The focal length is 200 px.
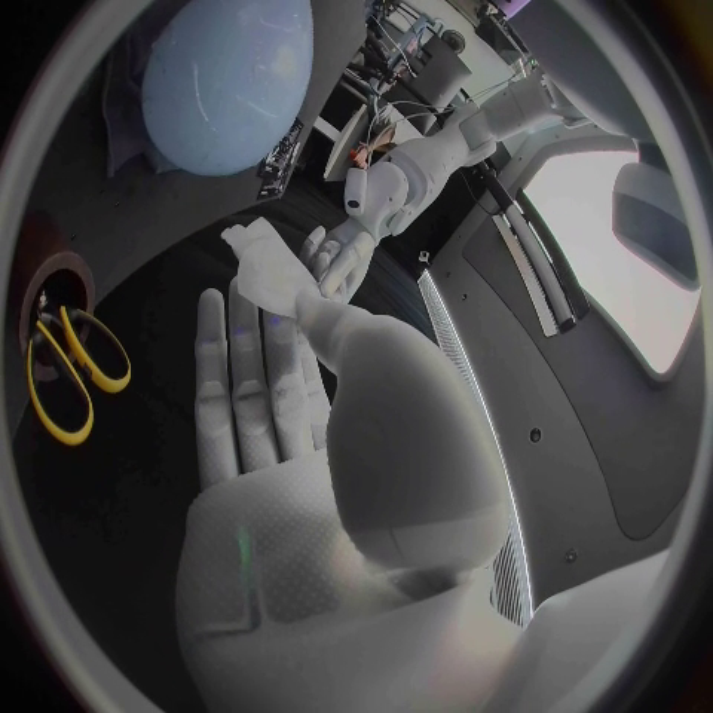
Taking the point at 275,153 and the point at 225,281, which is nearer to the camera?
the point at 275,153

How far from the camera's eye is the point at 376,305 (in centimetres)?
147.4

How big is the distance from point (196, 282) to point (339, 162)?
1435mm

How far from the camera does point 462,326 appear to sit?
5.996 ft

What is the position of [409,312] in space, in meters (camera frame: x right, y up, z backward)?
(0.582, 0.346, -1.923)

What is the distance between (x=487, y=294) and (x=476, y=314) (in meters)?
0.194

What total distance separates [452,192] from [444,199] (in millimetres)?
141

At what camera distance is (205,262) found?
2.236 ft

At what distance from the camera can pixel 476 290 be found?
5.825 feet

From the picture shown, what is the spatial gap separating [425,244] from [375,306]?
5.720ft

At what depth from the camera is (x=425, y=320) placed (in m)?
2.185

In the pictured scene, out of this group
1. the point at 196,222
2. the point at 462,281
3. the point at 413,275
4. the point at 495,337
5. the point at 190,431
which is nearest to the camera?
the point at 196,222

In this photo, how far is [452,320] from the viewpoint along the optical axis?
198.5 cm

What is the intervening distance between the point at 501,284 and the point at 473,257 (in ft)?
1.917

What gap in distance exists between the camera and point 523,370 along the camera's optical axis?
1110 millimetres

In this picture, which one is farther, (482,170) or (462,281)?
(462,281)

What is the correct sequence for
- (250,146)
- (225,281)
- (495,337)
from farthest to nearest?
(495,337), (225,281), (250,146)

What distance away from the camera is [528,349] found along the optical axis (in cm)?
111.1

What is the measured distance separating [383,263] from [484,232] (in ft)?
4.141

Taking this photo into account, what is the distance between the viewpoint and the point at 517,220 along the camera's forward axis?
43.3 centimetres

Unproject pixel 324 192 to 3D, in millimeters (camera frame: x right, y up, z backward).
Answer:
(-365, 1807, -2381)

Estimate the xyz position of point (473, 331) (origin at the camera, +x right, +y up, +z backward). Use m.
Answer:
(1.155, 0.181, -1.674)

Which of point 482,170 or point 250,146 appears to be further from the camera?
point 482,170
